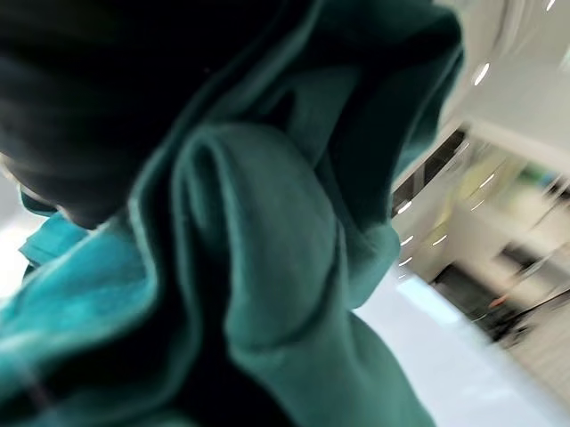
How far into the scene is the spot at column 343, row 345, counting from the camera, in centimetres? I'd say 5.8 centimetres.
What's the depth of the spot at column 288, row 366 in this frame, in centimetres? It's roughly 5.4 centimetres from the lens.
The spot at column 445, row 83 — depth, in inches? About 2.7 inches.
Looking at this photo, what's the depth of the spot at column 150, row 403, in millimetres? The depth is 54 millimetres.
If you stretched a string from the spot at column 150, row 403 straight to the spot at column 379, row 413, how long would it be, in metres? approx 0.049 metres
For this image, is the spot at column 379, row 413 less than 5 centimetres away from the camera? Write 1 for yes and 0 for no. 0
